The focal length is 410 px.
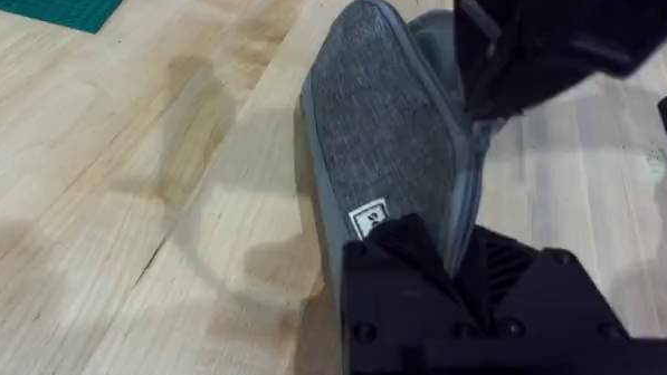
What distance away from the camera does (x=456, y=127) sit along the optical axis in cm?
18.7

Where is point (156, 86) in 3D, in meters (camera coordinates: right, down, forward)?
(-0.129, -0.074, 0.300)

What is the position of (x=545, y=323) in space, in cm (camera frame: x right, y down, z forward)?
(6.8, 4.3, 12.9)

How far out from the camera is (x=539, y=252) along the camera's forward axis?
16.2cm

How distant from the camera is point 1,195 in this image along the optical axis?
0.751ft

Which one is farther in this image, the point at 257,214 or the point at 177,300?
the point at 257,214

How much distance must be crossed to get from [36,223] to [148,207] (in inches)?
2.25

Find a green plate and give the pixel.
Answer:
[56, 3]

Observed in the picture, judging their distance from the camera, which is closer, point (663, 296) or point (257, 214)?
point (257, 214)

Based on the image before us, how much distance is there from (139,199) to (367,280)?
16.7 cm

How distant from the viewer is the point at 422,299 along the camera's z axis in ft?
0.445

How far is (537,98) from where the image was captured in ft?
0.478

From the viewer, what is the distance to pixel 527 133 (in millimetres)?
358

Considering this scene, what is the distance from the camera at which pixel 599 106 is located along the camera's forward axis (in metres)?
0.406

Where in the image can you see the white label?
[369, 220]

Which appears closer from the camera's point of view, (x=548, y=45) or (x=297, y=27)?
(x=548, y=45)

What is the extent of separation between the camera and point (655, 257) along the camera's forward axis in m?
0.306

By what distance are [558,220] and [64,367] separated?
0.324 metres

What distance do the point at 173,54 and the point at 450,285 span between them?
0.925 feet
